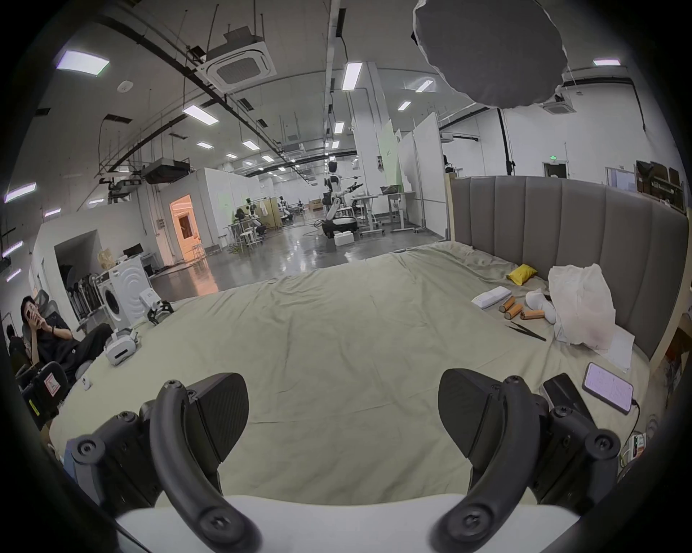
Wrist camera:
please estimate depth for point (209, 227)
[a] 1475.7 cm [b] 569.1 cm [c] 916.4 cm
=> [b]
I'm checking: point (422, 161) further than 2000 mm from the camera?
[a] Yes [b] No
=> [a]
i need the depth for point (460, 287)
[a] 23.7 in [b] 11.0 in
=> [a]
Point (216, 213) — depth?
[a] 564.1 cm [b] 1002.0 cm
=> [a]
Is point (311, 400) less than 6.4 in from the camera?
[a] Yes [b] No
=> [b]
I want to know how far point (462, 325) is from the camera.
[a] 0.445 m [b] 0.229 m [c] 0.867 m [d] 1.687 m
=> [a]
